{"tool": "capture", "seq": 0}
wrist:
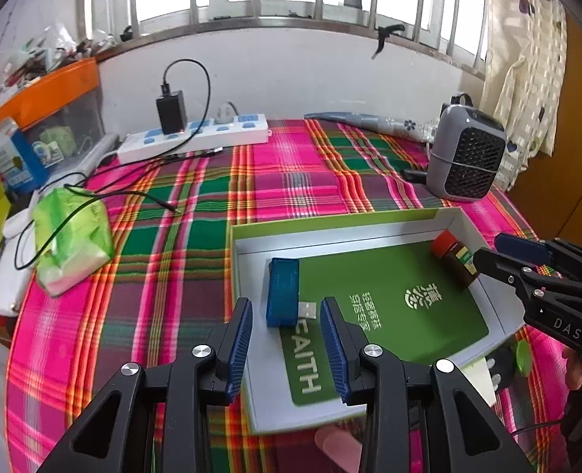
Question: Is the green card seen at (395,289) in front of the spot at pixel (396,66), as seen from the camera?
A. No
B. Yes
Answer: B

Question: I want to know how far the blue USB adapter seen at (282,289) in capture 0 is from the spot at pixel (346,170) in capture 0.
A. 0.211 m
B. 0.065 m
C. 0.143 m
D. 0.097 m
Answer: A

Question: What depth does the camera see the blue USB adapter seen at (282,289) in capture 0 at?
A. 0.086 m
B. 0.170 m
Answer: B

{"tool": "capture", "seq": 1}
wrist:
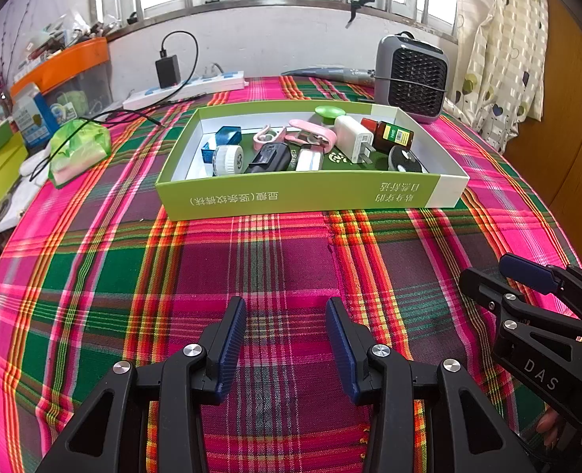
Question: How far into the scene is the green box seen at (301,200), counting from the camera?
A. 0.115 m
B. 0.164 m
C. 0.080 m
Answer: B

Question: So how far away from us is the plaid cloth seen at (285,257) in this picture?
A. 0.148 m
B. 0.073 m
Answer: A

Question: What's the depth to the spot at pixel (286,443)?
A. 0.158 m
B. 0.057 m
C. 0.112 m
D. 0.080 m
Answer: D

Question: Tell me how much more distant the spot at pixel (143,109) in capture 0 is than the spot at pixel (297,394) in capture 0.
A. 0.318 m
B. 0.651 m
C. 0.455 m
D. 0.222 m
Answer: A

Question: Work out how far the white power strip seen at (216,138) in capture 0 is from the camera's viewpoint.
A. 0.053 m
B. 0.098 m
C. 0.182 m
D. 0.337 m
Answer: D

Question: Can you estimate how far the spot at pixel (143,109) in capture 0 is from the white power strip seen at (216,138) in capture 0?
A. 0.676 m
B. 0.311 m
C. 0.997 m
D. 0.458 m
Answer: B

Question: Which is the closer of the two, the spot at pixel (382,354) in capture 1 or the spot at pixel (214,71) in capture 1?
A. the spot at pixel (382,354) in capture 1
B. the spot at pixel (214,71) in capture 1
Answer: A

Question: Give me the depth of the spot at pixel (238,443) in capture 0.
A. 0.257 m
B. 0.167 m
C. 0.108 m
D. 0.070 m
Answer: C

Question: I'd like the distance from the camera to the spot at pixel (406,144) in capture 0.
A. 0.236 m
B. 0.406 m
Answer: B

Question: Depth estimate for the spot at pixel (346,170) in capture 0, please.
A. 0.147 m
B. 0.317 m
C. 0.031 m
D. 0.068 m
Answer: B

